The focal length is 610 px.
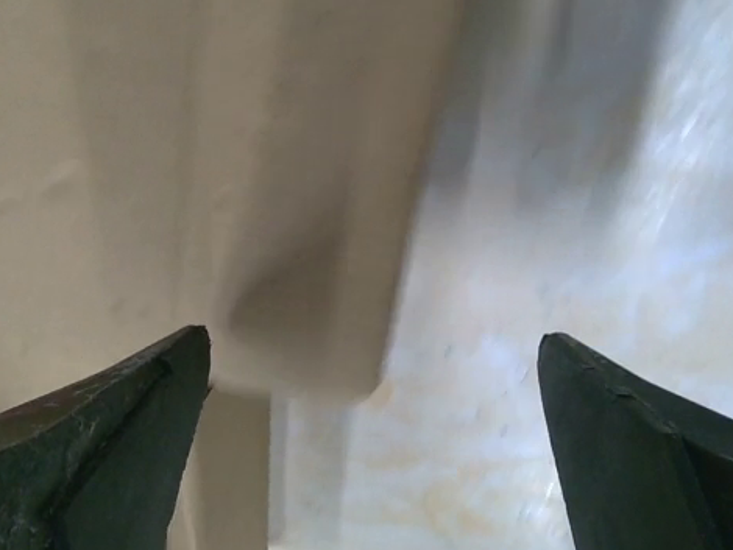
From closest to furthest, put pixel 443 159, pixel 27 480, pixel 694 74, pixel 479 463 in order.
1. pixel 27 480
2. pixel 694 74
3. pixel 443 159
4. pixel 479 463

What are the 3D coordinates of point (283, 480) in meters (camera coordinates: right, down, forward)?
(-0.039, 0.096, 0.288)

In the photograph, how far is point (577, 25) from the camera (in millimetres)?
143

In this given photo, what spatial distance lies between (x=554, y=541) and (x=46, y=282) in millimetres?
237

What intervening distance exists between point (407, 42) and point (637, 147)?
0.213 feet

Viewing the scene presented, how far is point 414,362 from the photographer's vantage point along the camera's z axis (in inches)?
8.70

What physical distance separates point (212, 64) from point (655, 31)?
113 millimetres

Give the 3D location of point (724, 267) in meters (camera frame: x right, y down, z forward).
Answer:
(0.101, -0.002, 0.168)

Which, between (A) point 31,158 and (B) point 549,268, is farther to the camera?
(A) point 31,158

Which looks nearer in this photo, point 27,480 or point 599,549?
point 27,480

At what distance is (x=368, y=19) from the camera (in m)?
0.150

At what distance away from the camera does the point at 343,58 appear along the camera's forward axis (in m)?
0.155

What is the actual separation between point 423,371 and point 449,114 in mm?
98

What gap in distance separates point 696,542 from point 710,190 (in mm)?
110

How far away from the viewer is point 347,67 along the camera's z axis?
15.6cm

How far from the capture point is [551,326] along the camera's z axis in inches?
7.70

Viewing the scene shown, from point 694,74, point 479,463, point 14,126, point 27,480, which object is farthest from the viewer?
point 479,463

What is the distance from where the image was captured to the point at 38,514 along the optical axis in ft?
0.250

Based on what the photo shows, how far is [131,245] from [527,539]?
0.672 ft

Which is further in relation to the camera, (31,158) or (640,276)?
(31,158)

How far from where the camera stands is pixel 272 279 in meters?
0.182

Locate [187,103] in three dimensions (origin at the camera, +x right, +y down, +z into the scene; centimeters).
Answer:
(-5.3, -5.1, 18.1)

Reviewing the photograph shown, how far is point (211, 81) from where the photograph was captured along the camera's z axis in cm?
16.9
